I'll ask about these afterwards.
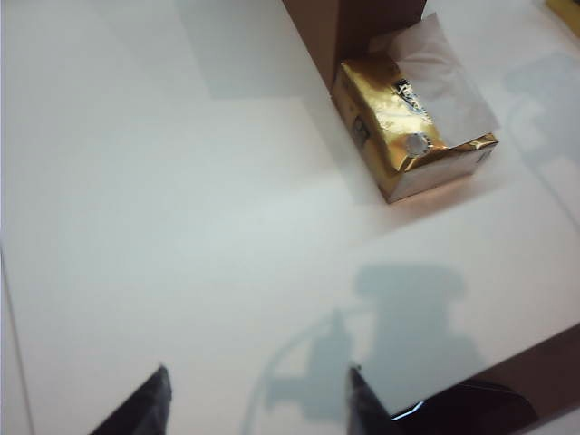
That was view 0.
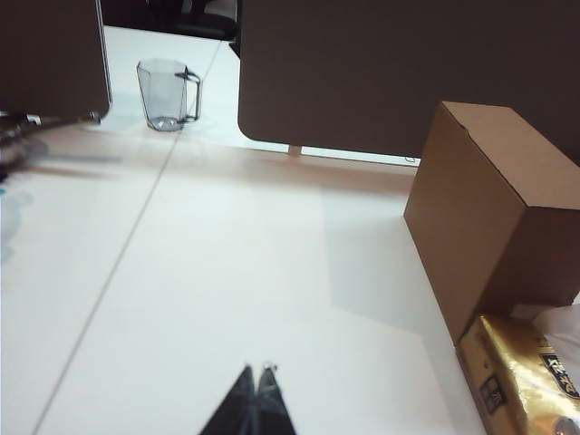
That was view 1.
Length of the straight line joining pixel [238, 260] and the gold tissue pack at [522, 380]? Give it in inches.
The distance separating pixel [238, 260] and the gold tissue pack at [522, 380] is roughly 11.8 inches.
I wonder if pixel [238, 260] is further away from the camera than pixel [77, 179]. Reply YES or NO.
NO
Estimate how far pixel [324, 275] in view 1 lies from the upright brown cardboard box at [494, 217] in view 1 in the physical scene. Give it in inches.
The distance of the upright brown cardboard box at [494, 217] in view 1 from pixel [324, 275] in view 1 is about 7.6 inches.
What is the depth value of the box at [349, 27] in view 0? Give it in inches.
In camera coordinates, the box at [349, 27] in view 0 has a depth of 14.6 inches.
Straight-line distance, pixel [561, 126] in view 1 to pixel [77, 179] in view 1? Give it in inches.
Straight-line distance, pixel [561, 126] in view 1 to pixel [77, 179] in view 1: 29.5 inches.
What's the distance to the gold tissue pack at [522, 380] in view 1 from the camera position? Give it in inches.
The gold tissue pack at [522, 380] in view 1 has a depth from the camera of 12.8 inches.
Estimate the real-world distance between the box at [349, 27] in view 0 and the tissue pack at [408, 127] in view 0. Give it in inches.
The distance from the box at [349, 27] in view 0 to the tissue pack at [408, 127] in view 0 is 4.1 inches.
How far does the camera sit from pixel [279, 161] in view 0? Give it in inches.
In camera coordinates, pixel [279, 161] in view 0 has a depth of 16.5 inches.
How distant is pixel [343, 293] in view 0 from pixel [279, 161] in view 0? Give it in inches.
Taking depth into account, pixel [279, 161] in view 0 and pixel [343, 293] in view 0 are 5.8 inches apart.
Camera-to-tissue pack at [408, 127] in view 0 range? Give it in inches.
The image puts the tissue pack at [408, 127] in view 0 at a depth of 14.3 inches.
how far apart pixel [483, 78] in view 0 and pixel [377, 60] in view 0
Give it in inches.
A straight line from pixel [483, 78] in view 0 to pixel [377, 60] in view 0 would be 5.9 inches long.
